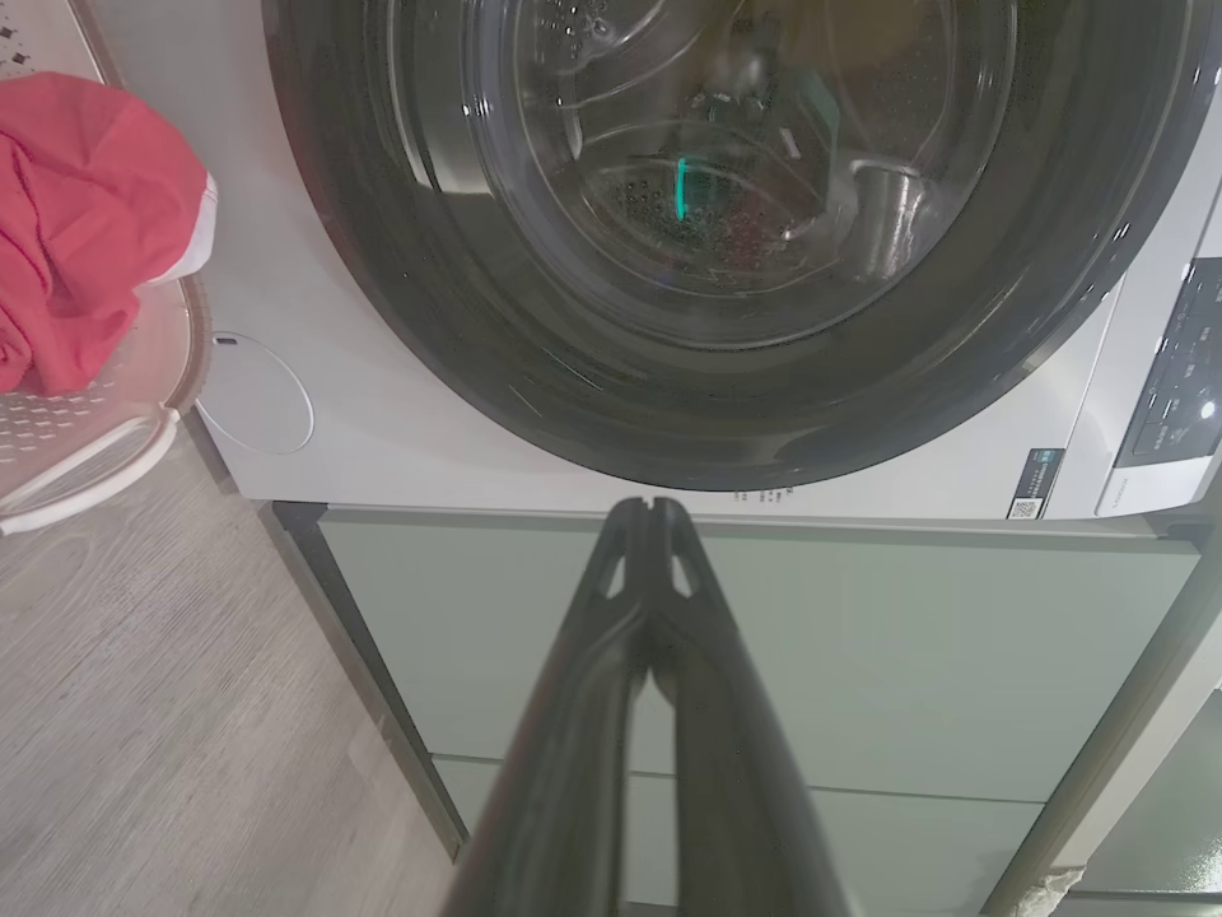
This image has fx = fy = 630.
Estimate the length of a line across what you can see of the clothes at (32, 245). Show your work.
Physical size ~ 17.9 cm
Edge pixels: (32, 75), (32, 394)
Size in pixels = 394 - 75 = 319 px
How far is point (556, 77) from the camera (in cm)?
40.0
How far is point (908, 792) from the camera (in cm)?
78.6
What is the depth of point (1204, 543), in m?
0.520
